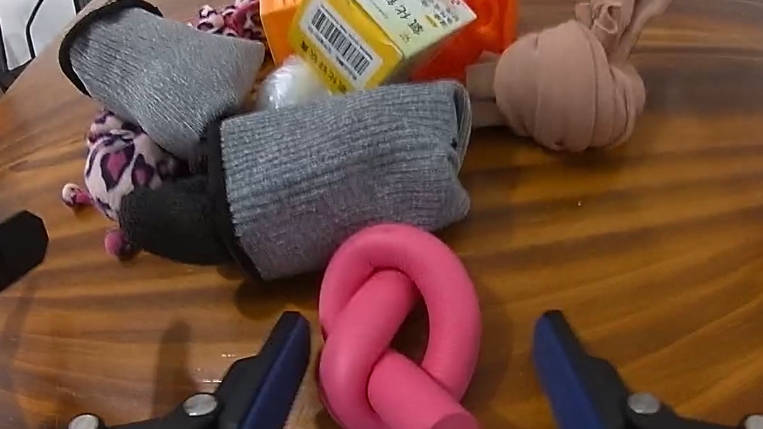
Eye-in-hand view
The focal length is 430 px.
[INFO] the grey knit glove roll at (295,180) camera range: 11.7 cm.
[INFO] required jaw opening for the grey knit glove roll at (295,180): 5.2 cm.
